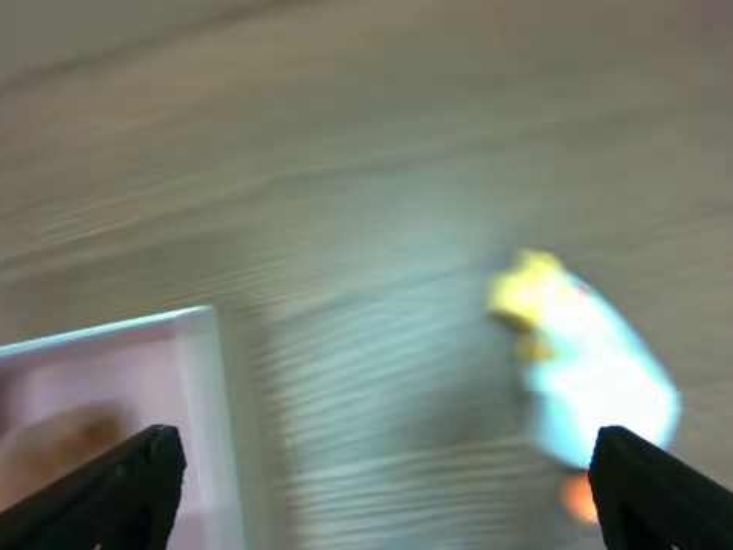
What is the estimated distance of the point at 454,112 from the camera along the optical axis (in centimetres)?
38.5

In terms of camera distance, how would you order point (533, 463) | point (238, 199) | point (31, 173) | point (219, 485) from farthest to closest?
point (31, 173) > point (238, 199) > point (219, 485) > point (533, 463)

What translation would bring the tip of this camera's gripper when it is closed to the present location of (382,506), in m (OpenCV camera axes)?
(0.009, 0.124, 0.243)

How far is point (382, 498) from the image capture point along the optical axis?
0.34 meters

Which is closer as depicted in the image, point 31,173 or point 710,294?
point 710,294

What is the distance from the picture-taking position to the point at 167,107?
0.42m

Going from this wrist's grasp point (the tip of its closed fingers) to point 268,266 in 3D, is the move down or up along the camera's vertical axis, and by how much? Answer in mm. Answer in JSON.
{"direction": "up", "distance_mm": 41}

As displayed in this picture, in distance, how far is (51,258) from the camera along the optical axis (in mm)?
406

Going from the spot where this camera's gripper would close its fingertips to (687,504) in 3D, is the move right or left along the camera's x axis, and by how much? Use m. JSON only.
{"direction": "right", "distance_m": 0.040}

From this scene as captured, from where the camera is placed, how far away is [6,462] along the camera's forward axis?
0.30 metres

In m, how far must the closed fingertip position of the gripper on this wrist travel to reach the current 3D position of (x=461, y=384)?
0.26

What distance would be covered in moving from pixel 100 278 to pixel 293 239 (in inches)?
6.28

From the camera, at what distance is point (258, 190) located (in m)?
0.39

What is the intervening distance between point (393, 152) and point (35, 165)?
0.998ft

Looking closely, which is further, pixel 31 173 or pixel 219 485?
pixel 31 173

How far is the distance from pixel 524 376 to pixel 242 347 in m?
0.20

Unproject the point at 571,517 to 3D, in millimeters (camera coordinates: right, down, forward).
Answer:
(136, 160, 322)

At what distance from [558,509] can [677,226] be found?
0.21 metres

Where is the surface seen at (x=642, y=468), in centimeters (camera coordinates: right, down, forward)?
(4.3, 3.0, 7.5)

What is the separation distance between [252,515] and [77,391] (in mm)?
165

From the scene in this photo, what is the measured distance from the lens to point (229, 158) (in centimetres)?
40.2

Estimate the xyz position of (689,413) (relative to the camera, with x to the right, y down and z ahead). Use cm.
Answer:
(21.7, 9.3, 32.4)

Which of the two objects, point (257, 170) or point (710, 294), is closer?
point (710, 294)

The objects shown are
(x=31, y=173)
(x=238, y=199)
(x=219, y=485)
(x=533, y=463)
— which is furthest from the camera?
(x=31, y=173)

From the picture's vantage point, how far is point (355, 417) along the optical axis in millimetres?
352

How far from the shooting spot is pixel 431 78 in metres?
0.39

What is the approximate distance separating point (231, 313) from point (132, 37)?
0.27m
